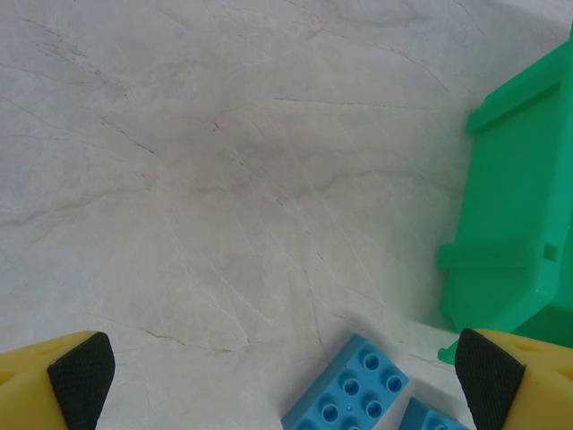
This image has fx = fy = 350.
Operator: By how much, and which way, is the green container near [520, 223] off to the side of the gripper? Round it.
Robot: right 11cm
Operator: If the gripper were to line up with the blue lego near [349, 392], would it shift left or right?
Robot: right
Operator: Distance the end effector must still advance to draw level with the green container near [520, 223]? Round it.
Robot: approximately 7cm
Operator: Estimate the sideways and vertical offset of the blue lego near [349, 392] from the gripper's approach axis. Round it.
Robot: right 3cm; down 9cm
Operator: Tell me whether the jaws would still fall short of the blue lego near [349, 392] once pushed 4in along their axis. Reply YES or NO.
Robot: NO
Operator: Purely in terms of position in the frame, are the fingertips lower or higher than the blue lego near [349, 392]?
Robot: higher
